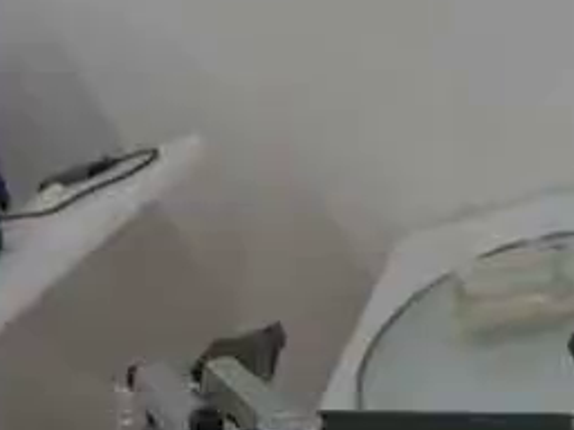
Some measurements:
1. i need the depth for the spot at (59, 428)
(A) 87.9 inches (B) 49.9 inches
B
2. i need the depth for the cover seen at (541, 319)
(A) 21.7 inches (B) 10.6 inches
A
3. i need the depth for the spot at (97, 36)
(A) 35.3 inches (B) 72.6 inches
A
